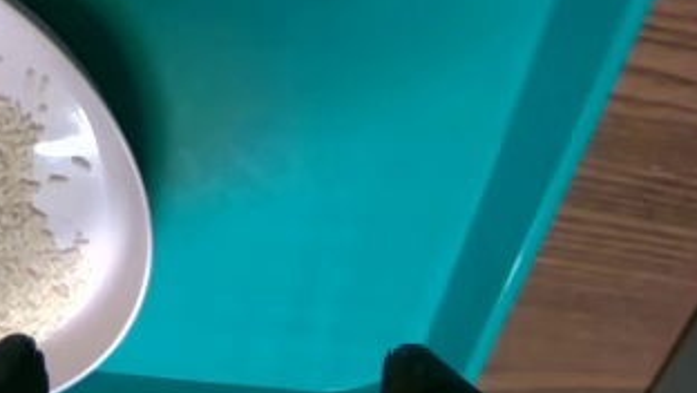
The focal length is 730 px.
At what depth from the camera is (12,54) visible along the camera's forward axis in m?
0.18

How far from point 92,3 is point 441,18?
0.09 meters

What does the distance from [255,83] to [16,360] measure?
13.2 cm

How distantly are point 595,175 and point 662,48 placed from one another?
0.04 meters

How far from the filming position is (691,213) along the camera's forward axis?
25.3 centimetres

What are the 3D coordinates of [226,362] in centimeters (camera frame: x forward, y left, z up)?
(27.3, 4.6, -6.1)

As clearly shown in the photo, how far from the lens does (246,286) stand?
0.25 metres

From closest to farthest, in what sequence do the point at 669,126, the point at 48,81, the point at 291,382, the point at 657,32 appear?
the point at 48,81
the point at 657,32
the point at 669,126
the point at 291,382

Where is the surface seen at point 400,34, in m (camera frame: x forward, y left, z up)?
(0.199, -0.014, 0.044)

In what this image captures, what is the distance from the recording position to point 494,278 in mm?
242

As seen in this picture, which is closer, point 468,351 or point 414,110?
point 414,110

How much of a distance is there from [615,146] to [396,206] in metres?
0.07

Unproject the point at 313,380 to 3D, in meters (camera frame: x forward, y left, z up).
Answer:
(0.284, 0.014, -0.069)

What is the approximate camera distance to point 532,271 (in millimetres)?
262

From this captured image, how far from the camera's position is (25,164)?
7.96 inches

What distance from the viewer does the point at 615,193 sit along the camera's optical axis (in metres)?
0.24

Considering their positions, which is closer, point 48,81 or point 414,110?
point 48,81

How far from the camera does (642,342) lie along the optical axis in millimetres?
290

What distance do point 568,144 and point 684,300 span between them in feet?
0.33

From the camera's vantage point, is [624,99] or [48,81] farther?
[624,99]

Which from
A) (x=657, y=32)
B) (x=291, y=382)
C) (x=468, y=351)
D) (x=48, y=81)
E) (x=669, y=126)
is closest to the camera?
(x=48, y=81)

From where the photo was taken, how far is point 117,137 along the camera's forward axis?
18.3 centimetres
